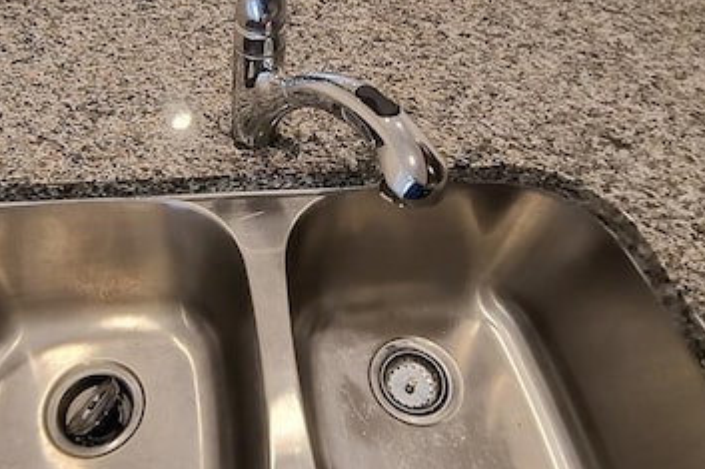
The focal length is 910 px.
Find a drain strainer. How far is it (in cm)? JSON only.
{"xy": [94, 410], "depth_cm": 93.5}
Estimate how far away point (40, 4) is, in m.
1.158
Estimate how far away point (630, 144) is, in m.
0.991
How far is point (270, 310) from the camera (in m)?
0.893
